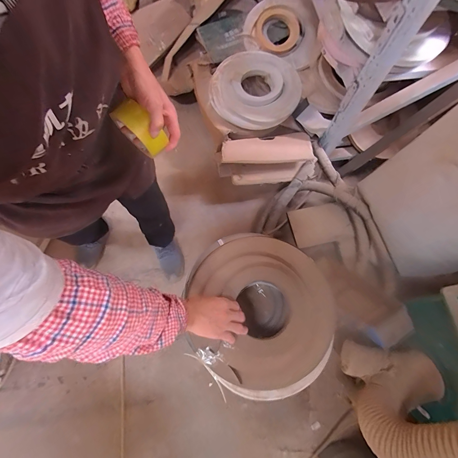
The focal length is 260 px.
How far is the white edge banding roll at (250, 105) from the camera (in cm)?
106.2
